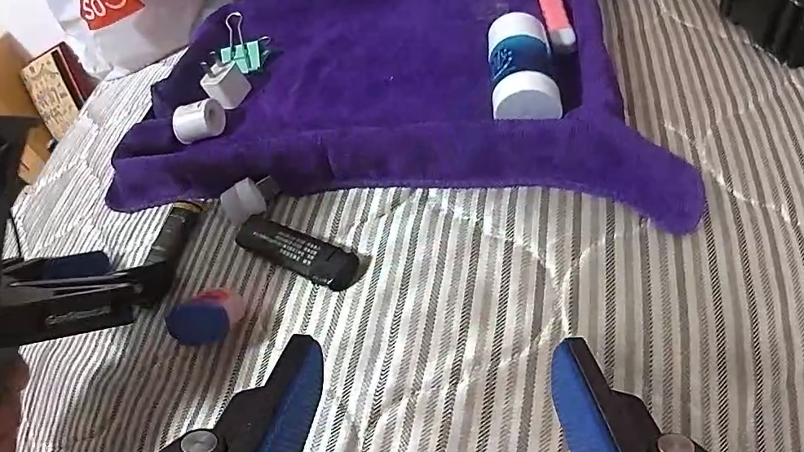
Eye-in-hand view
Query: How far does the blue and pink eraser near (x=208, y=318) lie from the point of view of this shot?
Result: 23.0 cm
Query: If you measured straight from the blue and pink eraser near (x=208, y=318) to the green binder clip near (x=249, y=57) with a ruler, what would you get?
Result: 24.0 cm
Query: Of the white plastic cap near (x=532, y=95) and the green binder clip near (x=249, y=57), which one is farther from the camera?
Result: the green binder clip
